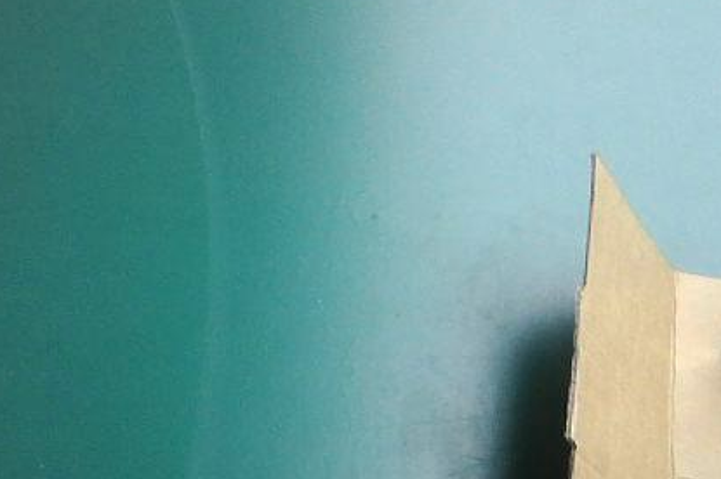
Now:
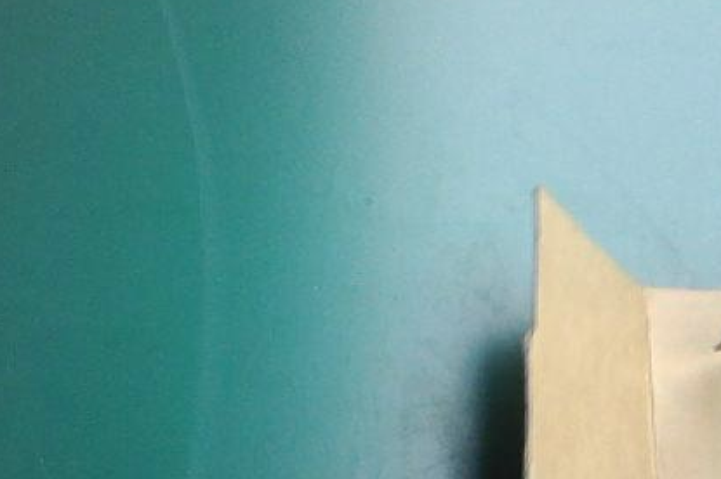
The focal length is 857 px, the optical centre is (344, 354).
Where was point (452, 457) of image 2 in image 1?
[451, 473]
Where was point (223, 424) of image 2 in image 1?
[223, 433]
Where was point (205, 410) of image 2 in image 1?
[206, 418]
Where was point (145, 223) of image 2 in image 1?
[150, 229]
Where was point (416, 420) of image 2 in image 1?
[416, 435]
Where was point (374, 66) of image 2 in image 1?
[383, 81]
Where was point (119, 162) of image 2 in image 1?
[126, 168]
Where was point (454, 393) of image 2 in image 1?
[454, 408]
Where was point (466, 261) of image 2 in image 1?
[470, 277]
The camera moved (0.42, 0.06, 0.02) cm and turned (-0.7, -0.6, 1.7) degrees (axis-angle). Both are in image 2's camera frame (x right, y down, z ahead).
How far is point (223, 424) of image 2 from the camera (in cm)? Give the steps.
Same point in image 1: (223, 433)
Lens distortion: small
Without the rotation = (223, 433) rotated by (0.7, 0.6, -1.7) degrees = (234, 426)
Parallax in x = 234 - 223 = 11 px
Pixels from centre = 234 - 344 = -110 px
Depth = (focal length × move right - pixels from centre × move ahead) / parallax = (857 × 0.42 - (-110) × 0.02) / 11 = (359.94 - (-2.2)) / 11 = 362.14 / 11 = 32.9 cm
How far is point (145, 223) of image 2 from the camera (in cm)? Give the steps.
Same point in image 1: (150, 229)
Lens distortion: small
Without the rotation = (150, 229) rotated by (0.7, 0.6, -1.7) degrees = (155, 224)
Parallax in x = 155 - 145 = 10 px
Pixels from centre = 155 - 344 = -189 px
Depth = (focal length × move right - pixels from centre × move ahead) / parallax = (857 × 0.42 - (-189) × 0.02) / 10 = (359.94 - (-3.78)) / 10 = 363.72 / 10 = 36.4 cm
